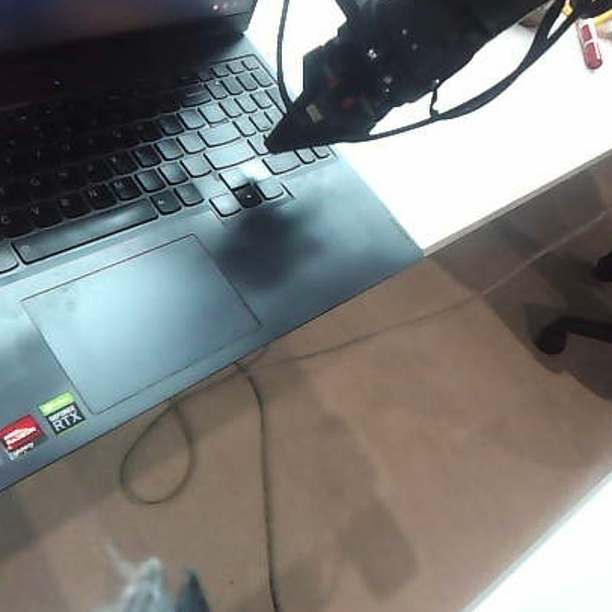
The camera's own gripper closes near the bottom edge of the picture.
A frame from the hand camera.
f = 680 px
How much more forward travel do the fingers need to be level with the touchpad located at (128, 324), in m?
About 0.271 m, forward only.
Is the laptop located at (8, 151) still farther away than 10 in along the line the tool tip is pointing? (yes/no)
Yes
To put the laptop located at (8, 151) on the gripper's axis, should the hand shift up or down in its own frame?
In the tool frame, pointing straight at the laptop located at (8, 151) requires the gripper to move down.
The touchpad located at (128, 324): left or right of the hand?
Left.
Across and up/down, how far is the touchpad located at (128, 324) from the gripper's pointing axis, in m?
Shift 0.053 m to the left and 0.110 m down.
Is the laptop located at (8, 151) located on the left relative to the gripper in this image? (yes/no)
Yes
